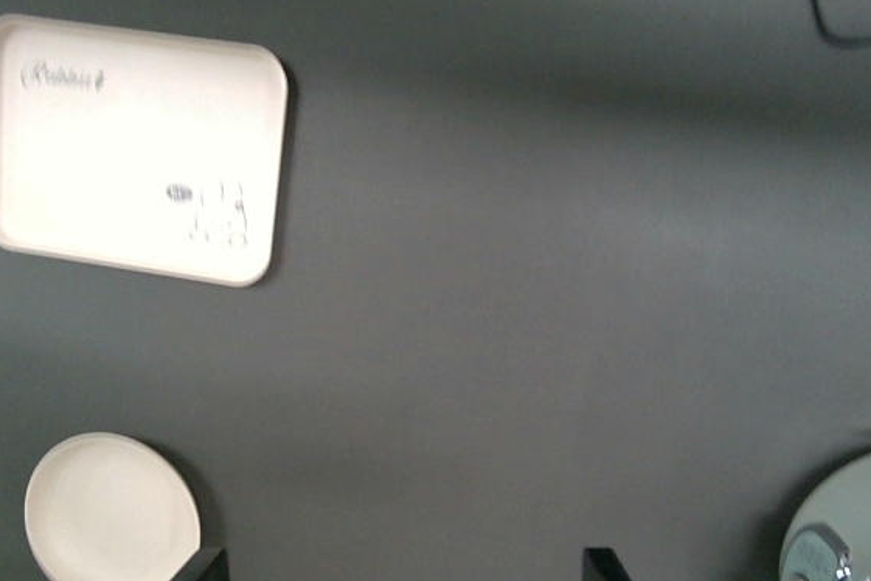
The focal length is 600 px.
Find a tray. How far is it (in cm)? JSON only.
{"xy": [131, 145], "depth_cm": 59.4}
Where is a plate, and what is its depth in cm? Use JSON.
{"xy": [111, 518], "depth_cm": 66.4}
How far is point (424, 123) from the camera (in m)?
0.56
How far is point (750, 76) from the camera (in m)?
0.52
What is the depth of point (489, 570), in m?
0.63
